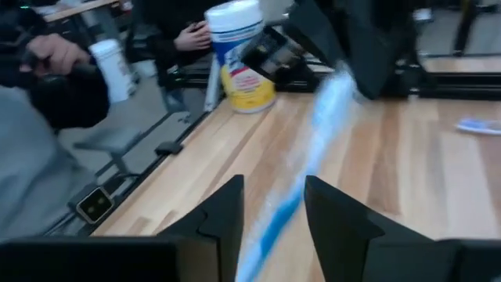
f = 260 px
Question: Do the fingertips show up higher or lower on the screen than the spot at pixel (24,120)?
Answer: lower

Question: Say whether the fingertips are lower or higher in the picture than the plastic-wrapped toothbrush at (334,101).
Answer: lower

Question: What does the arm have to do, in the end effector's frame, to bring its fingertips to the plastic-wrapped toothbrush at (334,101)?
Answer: right 0.033 m, up 0.029 m and forward 0.035 m

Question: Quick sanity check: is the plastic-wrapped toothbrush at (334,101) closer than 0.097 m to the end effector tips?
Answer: yes

